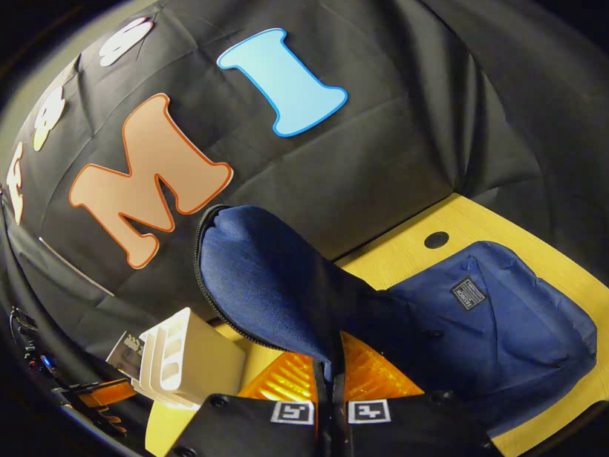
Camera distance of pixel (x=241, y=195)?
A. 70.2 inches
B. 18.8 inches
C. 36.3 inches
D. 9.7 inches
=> B
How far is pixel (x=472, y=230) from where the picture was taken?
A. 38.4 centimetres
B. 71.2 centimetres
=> A
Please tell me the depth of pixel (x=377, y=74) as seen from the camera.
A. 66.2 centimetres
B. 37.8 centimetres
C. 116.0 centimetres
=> B
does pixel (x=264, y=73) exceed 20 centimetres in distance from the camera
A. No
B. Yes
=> B
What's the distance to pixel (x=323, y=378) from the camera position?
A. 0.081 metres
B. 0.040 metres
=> A
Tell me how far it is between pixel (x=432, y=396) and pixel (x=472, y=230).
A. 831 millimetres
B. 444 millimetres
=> B
